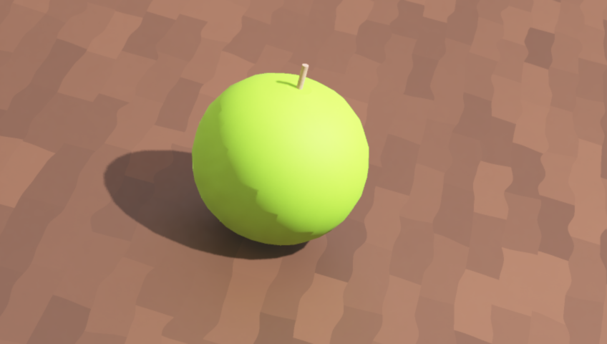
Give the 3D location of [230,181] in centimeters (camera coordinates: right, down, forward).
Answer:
(-2.8, 0.4, 63.0)

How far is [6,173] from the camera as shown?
66.2cm

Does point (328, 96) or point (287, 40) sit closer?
point (328, 96)

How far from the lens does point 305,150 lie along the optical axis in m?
0.62

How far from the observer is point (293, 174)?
624 mm

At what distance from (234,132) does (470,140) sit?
0.613 ft

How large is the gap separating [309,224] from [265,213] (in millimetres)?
19

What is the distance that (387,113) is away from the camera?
787mm

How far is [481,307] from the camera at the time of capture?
0.66 meters

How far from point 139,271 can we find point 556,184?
0.757 feet

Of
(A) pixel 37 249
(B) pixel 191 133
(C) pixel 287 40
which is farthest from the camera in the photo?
(C) pixel 287 40

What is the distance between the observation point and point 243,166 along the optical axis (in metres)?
0.63

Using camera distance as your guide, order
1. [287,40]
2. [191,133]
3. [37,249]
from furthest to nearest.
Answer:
[287,40] → [191,133] → [37,249]

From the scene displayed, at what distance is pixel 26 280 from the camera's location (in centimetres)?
60.3

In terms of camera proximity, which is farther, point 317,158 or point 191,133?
point 191,133

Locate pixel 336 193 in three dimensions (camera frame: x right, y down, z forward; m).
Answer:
(0.013, 0.008, 0.634)

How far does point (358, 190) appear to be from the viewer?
64.7 cm

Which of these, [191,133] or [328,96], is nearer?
[328,96]

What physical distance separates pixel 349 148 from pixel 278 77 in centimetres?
4.1

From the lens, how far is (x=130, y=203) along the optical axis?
2.181 feet

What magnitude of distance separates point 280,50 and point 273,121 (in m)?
0.20

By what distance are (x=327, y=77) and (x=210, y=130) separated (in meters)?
0.18

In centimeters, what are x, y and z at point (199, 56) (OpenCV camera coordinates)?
(-5.0, -5.5, 79.1)
